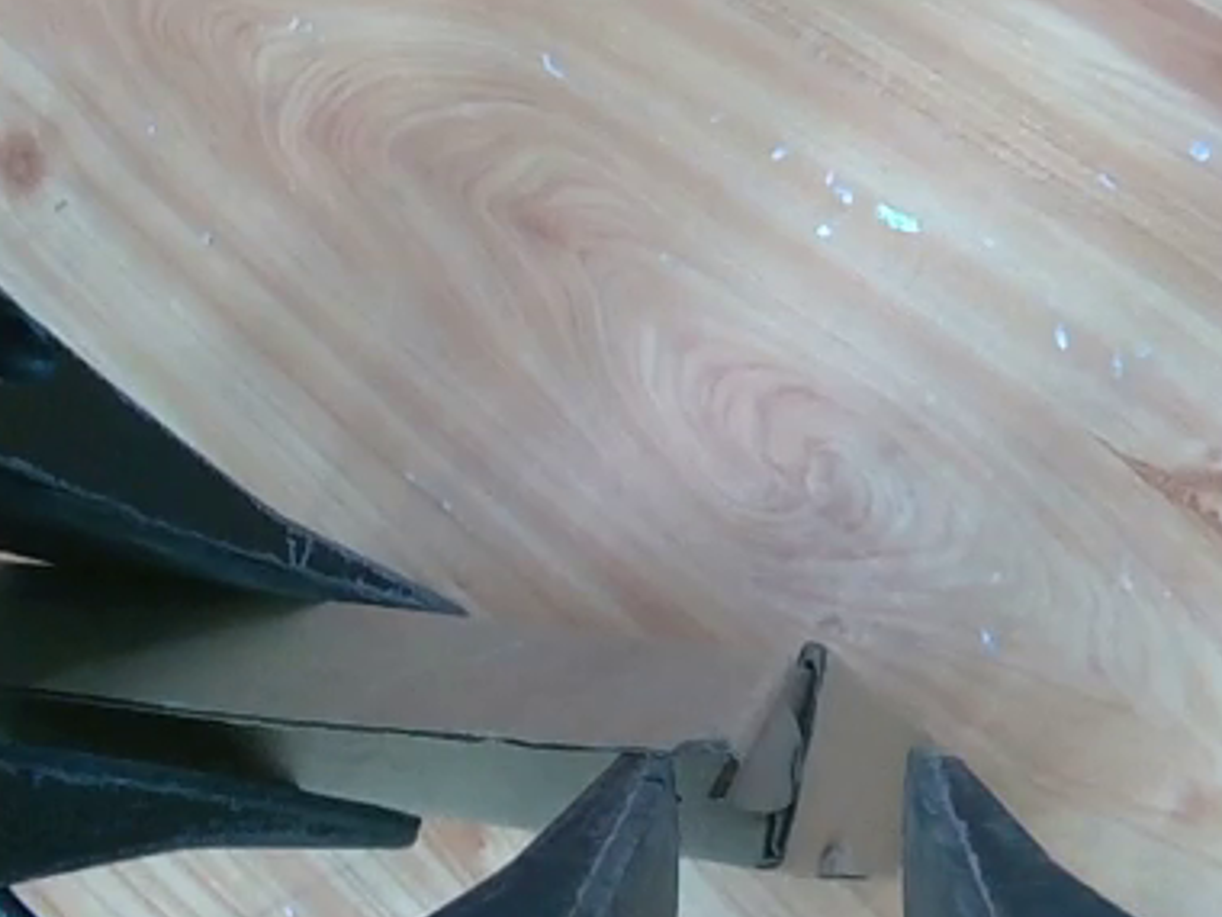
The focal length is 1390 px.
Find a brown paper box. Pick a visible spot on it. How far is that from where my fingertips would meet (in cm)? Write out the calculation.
Where the fingertips would meet: at (731, 798), depth ≈ 14.9 cm
Brown paper box: at (426, 715), depth ≈ 15.8 cm
Ahead = object depth - fingertip depth = 15.8 - 14.9 = 0.9 cm
Right of the fingertips ≈ -3.5 cm
Down from the fingertips ≈ -0.8 cm
Distance = √(ahead² + right² + down²) = √(0.9² + (-3.5)² + (-0.8)²) = 3.7 cm
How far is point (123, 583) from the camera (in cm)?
17.7
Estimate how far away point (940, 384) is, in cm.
24.5
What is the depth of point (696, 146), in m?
0.263
